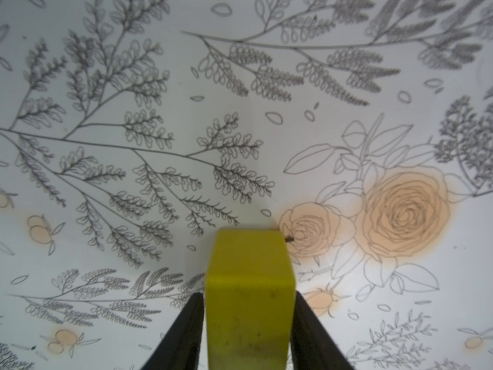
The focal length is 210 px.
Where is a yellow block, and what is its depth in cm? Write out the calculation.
Location: (249, 280)
Endpoints: (205, 299), (294, 299)
Apparent size = 294 - 205 = 89 px
Actual size ≈ 2.9 cm
Distance = focal length × actual size / apparent size = 210 × 2.9 / 89 = 6.8 cm
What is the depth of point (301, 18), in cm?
6.9
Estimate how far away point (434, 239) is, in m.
0.093
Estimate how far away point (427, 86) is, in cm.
7.5
